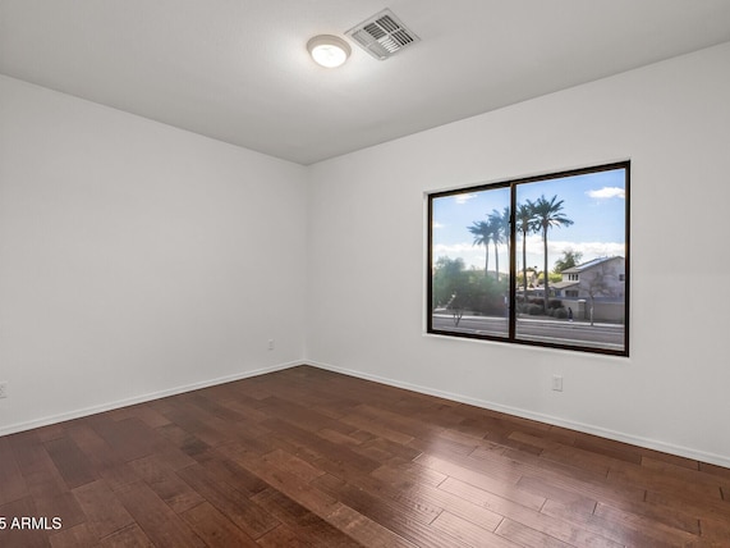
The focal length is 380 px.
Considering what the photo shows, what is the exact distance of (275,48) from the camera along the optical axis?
2.66m

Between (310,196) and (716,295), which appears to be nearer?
(716,295)

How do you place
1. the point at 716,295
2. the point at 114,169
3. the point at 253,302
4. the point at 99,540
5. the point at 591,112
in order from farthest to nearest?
the point at 253,302 → the point at 114,169 → the point at 591,112 → the point at 716,295 → the point at 99,540

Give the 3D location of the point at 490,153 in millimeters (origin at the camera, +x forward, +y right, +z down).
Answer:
(3606, 1198, -1151)

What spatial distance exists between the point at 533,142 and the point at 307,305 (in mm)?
3533

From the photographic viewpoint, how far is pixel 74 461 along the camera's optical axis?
269 cm

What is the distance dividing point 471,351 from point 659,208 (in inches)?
76.6

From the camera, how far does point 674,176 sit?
2.64 metres

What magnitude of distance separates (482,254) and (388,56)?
206 centimetres

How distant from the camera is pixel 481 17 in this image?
2.32 m

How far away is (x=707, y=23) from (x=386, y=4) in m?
1.99

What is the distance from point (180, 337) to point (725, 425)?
4.72 metres

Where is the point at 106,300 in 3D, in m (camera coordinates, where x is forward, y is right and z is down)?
(3.67, -2.40, 0.24)

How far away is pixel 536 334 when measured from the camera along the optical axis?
136 inches

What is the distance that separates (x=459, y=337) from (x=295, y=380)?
6.64ft

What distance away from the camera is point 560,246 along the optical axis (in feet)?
11.1

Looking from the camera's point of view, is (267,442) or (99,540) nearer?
(99,540)

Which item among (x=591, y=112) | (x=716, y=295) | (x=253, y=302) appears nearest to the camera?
(x=716, y=295)

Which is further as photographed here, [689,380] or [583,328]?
[583,328]

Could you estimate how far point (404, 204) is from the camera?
4317mm

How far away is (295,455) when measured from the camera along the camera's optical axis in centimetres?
274

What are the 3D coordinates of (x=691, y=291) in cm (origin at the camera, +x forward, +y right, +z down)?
(258, 227, 12)

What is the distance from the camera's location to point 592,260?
10.5ft
